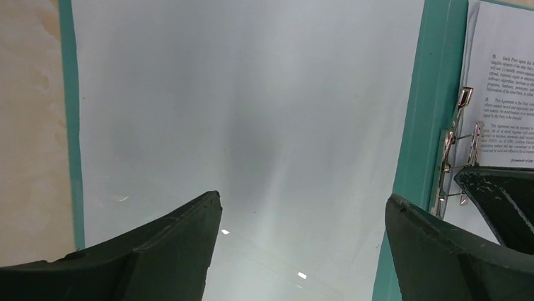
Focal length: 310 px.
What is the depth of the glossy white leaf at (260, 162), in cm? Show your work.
Actual size ≈ 21.7 cm
Opposite edges: (81, 162), (397, 162)
Apparent size = 397 − 81 = 316 px
Distance = focal length × actual size ÷ apparent size = 310 × 21.7 ÷ 316 = 21.3 cm
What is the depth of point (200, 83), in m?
0.191
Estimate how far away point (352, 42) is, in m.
0.216
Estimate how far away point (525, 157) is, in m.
0.290
